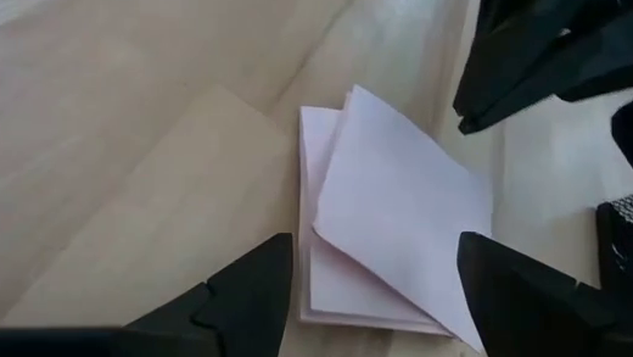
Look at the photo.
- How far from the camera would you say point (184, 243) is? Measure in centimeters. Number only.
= 9.8
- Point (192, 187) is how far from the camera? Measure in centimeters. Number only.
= 10.5
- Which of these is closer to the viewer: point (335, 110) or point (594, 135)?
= point (335, 110)
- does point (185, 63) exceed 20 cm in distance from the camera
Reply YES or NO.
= NO.
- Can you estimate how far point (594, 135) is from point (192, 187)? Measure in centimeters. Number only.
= 35.2
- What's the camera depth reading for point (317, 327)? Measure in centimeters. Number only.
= 11.0
